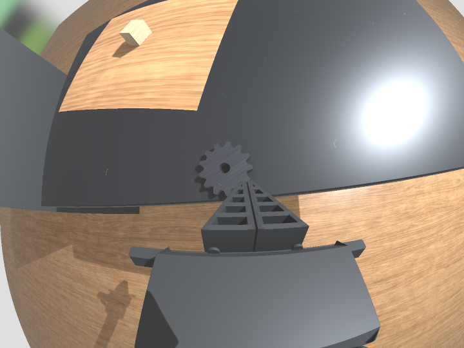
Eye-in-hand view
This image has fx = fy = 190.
Question for the scene: gripper goes 1.3 inches ahead in its facing direction — is the gear still beyond it?
(a) No
(b) Yes
Answer:
b
Looking down from my wrist, is the cube off to my left?
(a) No
(b) Yes
Answer:
b
Does the end effector have to travel left to line up with the point at (347,167)?
(a) Yes
(b) No
Answer:
b
What's the horizontal offset of the point at (107,159) from the tool tip in this view?
(a) left 8 inches
(b) right 8 inches
Answer:
a
If the hand keeps moving straight where it points, how far until the fingertips are level with the cube?
(a) 5 inches
(b) 10 inches
Answer:
b
How far should you strafe to line up with the point at (305,165)?
(a) right 3 inches
(b) left 3 inches
Answer:
a
How far is the point at (107,159) from where the picture was taken?
(a) 6 inches
(b) 4 inches
(c) 10 inches
(d) 3 inches
Answer:
c
Would the point at (347,167) remain out ahead of the end effector after it moves 4 inches forward?
(a) Yes
(b) No
Answer:
b
